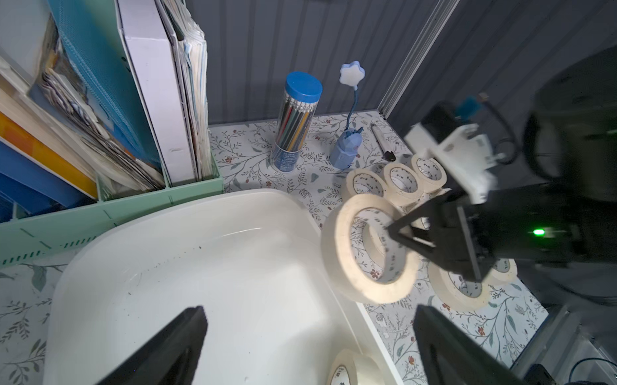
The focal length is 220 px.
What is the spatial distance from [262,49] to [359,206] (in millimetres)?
426

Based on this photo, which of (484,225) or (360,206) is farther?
(360,206)

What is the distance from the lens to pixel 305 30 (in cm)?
51.7

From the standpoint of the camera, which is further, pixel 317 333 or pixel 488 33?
pixel 488 33

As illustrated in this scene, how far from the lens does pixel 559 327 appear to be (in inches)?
19.92

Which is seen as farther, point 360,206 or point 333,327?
point 333,327

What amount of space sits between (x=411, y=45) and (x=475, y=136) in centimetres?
66.7

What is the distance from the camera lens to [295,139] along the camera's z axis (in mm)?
462

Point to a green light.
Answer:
(539, 232)

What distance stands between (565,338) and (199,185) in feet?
2.669

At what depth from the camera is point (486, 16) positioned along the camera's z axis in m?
0.584

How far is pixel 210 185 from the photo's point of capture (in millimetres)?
374

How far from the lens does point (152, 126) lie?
0.997ft

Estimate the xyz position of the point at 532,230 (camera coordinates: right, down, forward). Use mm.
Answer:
(178, 28, 178)

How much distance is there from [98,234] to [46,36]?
0.799ft

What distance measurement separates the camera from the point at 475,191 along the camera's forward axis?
20.1 cm

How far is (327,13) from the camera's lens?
0.510 meters

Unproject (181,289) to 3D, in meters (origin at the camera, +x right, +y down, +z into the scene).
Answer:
(-0.199, 0.142, 0.347)
